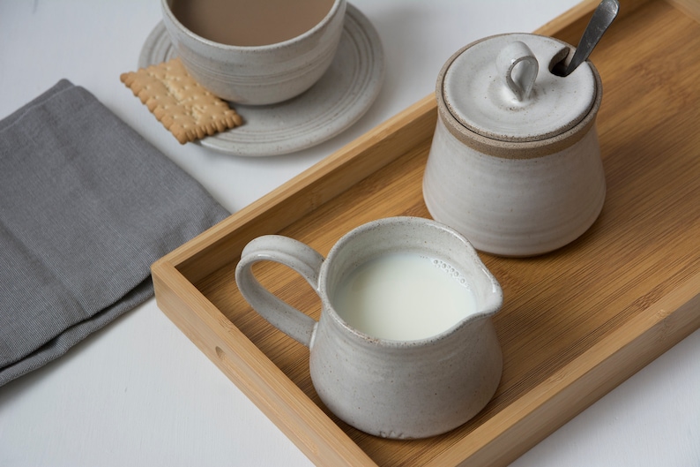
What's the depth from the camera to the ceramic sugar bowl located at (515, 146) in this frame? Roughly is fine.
around 0.69 meters

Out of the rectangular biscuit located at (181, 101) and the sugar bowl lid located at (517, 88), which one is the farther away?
the rectangular biscuit

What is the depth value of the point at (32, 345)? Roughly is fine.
around 0.75 meters

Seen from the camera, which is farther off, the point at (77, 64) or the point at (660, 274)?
the point at (77, 64)

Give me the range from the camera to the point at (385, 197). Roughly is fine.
around 0.80 meters

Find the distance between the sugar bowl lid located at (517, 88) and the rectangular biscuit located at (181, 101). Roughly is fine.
around 0.23 meters

